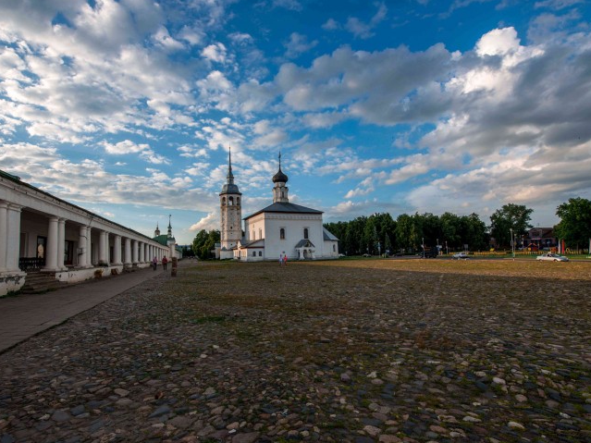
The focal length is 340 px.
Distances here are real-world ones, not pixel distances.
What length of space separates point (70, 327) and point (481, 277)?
20687 mm

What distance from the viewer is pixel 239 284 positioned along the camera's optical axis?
19.0 metres

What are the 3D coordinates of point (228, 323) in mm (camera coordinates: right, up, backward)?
(-1645, -2483, -8021)

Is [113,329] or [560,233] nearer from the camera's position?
[113,329]

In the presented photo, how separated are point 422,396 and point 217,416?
2.28 m

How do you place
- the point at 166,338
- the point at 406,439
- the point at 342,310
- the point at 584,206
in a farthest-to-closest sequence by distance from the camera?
1. the point at 584,206
2. the point at 342,310
3. the point at 166,338
4. the point at 406,439

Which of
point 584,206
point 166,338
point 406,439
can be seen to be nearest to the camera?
point 406,439

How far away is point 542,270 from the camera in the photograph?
87.9 feet

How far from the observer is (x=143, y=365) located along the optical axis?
4.97 m

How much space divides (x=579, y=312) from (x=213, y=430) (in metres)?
9.83

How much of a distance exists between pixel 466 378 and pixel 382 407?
150 cm

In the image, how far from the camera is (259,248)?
7704cm

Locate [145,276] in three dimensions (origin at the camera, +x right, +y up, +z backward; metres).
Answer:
(-12.98, -4.75, -27.95)

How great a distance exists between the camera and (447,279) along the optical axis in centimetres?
1970

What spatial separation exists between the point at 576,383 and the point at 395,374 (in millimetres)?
2071

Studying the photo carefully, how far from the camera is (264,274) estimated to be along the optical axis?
94.1 ft

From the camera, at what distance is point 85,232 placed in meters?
23.4

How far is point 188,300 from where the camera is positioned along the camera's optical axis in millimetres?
12441

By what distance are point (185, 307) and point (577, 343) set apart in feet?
31.3

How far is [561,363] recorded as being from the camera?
199 inches

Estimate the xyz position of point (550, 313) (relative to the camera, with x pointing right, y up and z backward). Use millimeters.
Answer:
(6271, -2307, -8785)

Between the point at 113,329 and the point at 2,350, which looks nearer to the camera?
the point at 2,350

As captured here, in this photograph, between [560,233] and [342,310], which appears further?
[560,233]
